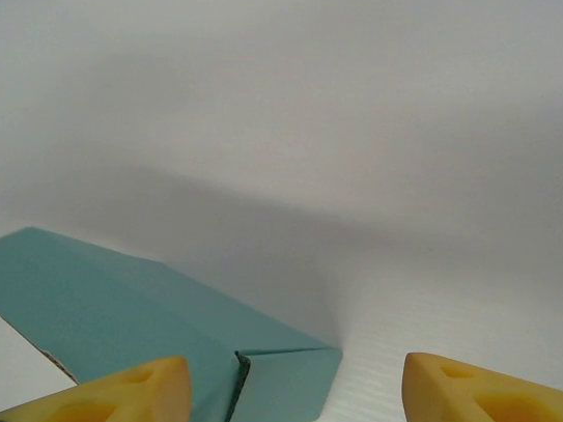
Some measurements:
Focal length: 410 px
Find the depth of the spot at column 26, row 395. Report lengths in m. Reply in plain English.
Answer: The depth of the spot at column 26, row 395 is 0.315 m.
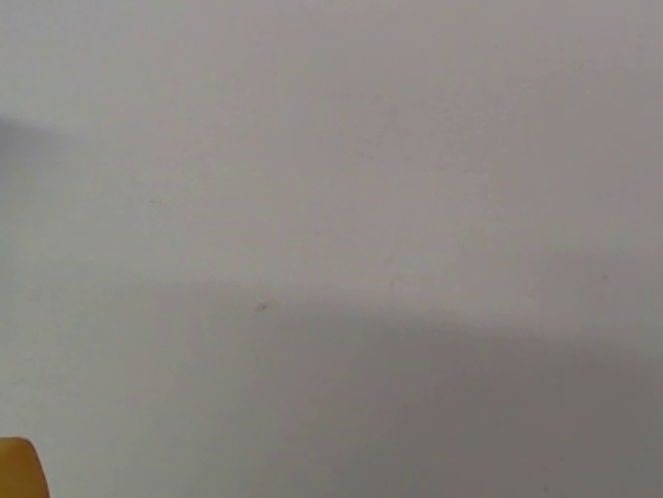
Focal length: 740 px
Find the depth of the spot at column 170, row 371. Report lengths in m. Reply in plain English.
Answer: The depth of the spot at column 170, row 371 is 0.195 m.
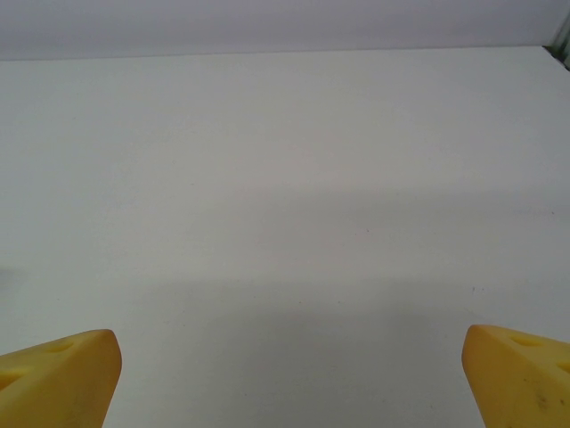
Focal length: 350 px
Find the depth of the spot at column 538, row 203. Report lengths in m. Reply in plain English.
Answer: The depth of the spot at column 538, row 203 is 0.226 m.
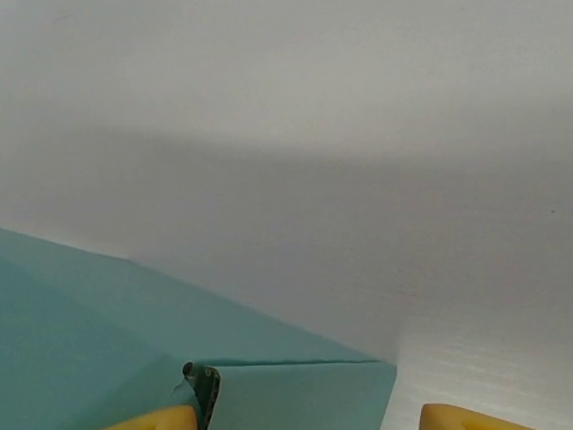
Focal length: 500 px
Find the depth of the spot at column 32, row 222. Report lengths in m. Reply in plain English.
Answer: The depth of the spot at column 32, row 222 is 0.311 m.
